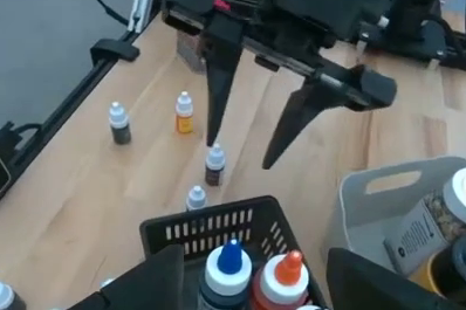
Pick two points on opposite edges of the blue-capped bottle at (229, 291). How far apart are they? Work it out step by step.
Physical size ≈ 3.1 cm
Opposite edges: (199, 287), (247, 294)
Size in the image = √((247 − 199)² + (294 − 287)²) = 49 px
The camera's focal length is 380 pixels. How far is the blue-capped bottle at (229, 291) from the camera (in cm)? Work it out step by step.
Depth = focal length × physical size ÷ size in the image = 380 × 3.1 ÷ 49 = 24.0 cm
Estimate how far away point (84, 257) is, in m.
0.325
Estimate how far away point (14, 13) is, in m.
1.934
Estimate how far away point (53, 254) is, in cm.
32.5
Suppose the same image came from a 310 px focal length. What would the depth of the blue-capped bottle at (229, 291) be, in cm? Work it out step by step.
Depth = focal length × physical size ÷ size in the image = 310 × 3.1 ÷ 49 = 19.6 cm
